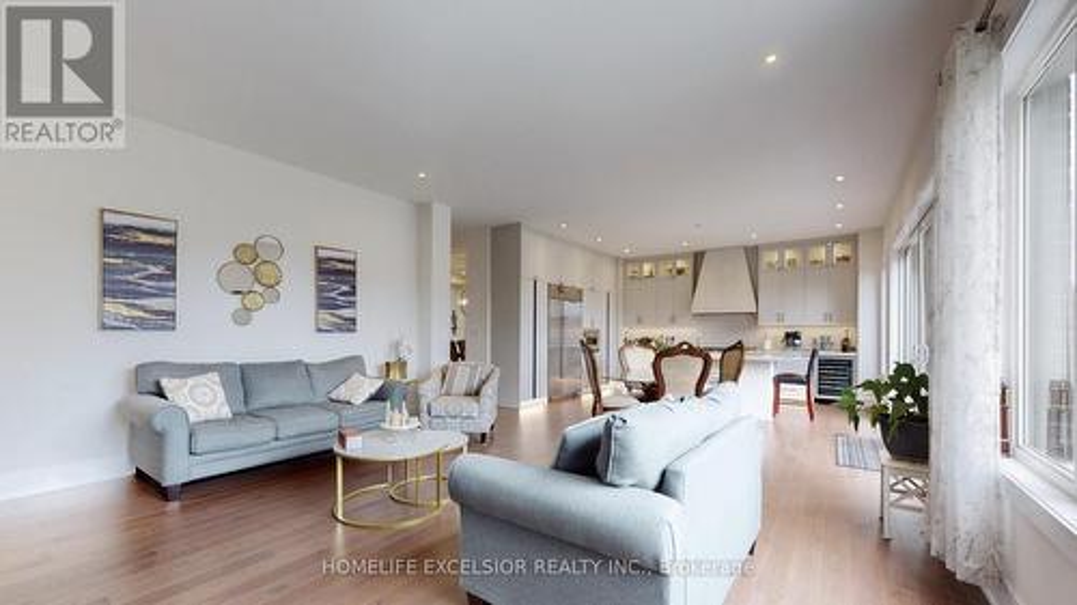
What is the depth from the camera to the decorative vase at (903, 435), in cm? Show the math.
Edges: (880, 435), (929, 435)
Physical span across the view ~ 27.5 cm
Apparent span = 929 - 880 = 49 px
Focal length ~ 490 px
Depth = focal length * physical span / apparent span = 490 * 27.5 / 49 = 275.0 cm
